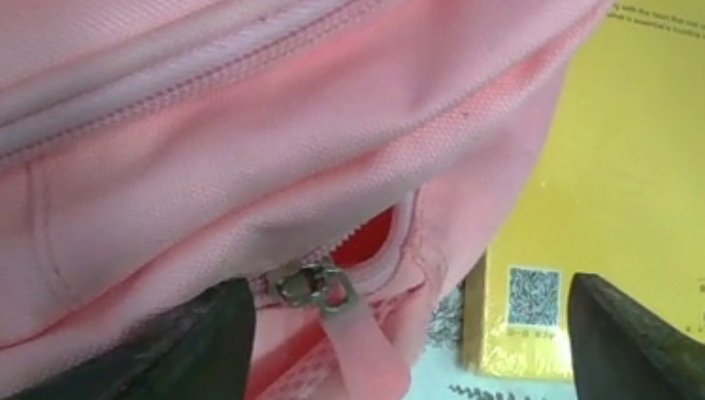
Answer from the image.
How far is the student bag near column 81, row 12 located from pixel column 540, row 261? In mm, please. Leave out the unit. 182
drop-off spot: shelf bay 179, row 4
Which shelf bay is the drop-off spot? Shelf bay 179
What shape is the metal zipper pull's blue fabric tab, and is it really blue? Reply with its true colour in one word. Pink
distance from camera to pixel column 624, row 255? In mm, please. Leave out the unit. 269
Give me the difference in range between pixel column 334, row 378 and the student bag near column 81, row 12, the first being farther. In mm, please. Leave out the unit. 45
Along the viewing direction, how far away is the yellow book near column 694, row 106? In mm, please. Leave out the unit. 285
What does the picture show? A close view of a pink fabric bag with a partly open zipper, next to a yellow book, with two dark gripper fingers at the bottom edge.
